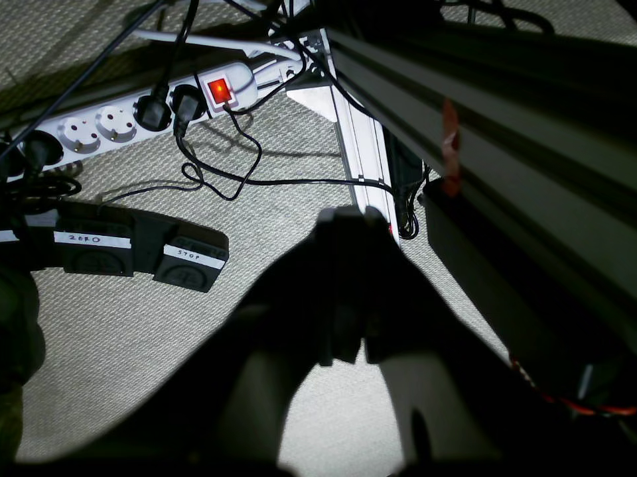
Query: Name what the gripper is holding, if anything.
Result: Nothing that can be seen.
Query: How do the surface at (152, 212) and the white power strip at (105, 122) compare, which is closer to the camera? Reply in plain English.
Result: Looks like the white power strip at (105, 122).
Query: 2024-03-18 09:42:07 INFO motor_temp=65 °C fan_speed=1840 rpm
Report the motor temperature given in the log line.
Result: The motor temperature is 65 °C.
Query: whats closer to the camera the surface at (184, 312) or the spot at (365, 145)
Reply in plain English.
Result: That's the spot at (365, 145).
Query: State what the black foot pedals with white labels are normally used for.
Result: They are normally pressed with a foot to control a device.
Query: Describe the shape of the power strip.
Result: The power strip is long and narrow with a rounded end.
